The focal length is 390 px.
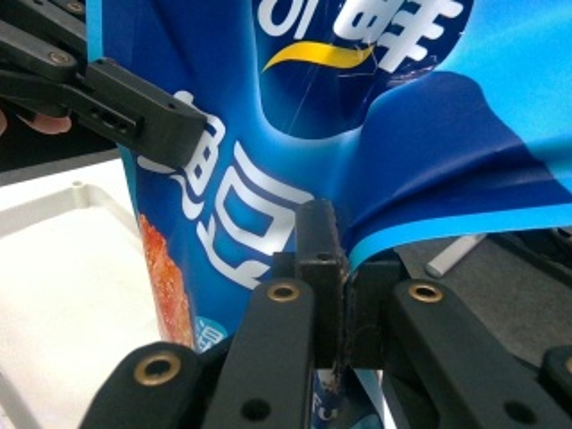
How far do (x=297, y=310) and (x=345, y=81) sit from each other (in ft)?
0.230

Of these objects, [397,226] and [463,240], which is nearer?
[397,226]

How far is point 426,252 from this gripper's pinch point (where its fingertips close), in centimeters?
160.8

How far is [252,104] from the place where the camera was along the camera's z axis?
0.102m

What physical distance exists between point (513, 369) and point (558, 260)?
2.064m

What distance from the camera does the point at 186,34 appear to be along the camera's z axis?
0.102 m

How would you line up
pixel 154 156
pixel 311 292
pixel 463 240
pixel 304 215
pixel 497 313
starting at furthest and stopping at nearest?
pixel 463 240, pixel 497 313, pixel 154 156, pixel 304 215, pixel 311 292

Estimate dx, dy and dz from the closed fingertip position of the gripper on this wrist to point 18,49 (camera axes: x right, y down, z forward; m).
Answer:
(-0.092, -0.057, 0.007)

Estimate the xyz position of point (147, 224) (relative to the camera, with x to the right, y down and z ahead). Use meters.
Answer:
(-0.058, 0.004, 0.163)

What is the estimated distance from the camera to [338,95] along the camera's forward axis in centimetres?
10.0

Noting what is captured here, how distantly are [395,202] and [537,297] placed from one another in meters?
1.758

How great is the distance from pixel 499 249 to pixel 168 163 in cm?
188.7

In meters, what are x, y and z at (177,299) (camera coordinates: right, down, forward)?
(-0.046, 0.036, 0.165)

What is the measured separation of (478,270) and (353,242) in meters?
1.693

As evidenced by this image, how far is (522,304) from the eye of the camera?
4.785 feet

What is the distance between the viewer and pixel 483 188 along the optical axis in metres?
0.075

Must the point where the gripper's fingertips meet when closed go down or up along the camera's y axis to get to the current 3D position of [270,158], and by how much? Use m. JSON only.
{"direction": "up", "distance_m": 0.022}

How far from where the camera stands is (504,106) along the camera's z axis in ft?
0.239

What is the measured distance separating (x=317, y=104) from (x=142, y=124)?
0.168 ft

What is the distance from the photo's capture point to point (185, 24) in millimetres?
101

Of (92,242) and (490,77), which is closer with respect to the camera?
(490,77)

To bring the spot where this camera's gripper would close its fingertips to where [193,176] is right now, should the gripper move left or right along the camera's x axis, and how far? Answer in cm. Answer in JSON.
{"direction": "left", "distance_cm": 4.1}

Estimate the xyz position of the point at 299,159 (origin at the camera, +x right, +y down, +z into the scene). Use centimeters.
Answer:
(0.4, -1.4, 10.2)

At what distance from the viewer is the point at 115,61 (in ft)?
0.374

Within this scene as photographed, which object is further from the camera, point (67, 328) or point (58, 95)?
point (67, 328)

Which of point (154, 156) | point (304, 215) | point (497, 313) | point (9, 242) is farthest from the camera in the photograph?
point (497, 313)

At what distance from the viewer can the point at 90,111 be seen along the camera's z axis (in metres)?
0.113
